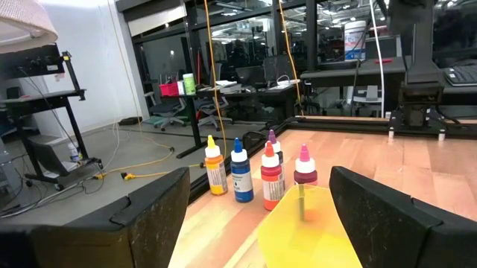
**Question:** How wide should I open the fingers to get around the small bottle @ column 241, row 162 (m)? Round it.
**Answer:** 0.03 m

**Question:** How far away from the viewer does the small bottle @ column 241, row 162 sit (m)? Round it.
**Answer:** 0.44 m

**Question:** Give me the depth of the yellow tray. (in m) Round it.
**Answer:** 0.34 m

